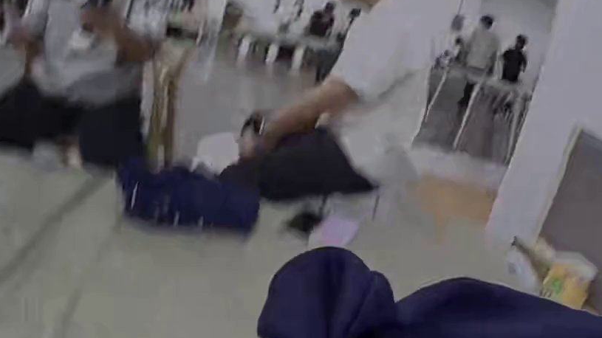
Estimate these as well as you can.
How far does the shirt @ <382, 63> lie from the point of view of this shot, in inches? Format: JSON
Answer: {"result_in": 42.4}
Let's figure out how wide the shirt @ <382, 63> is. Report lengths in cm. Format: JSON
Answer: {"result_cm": 29.0}
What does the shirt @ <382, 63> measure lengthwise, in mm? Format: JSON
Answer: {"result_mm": 462}
